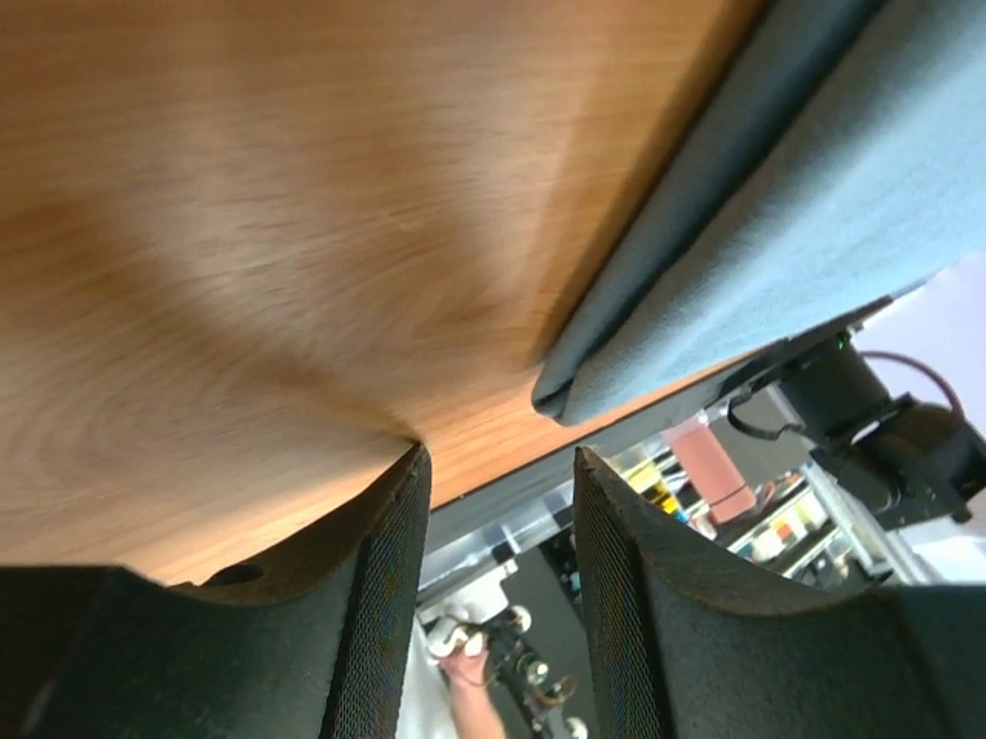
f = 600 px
<question>How far are the fingers' ends from the cloth @ column 823, row 185?
A. 17.3 centimeters
B. 9.8 centimeters</question>
<answer>B</answer>
